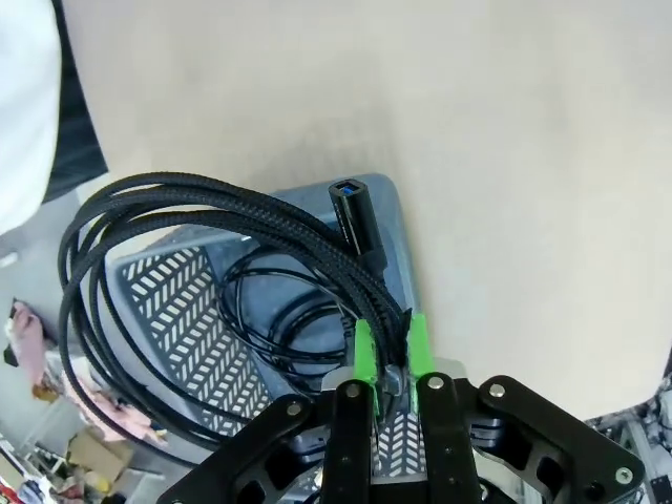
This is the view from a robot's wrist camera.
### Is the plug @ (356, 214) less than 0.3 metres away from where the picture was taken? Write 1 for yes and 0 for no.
1

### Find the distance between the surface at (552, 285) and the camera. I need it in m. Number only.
0.329

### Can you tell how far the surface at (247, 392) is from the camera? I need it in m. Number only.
0.413

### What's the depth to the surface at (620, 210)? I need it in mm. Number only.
283

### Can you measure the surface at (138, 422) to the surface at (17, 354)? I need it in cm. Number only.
94.6

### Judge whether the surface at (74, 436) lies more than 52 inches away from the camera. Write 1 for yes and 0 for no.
1

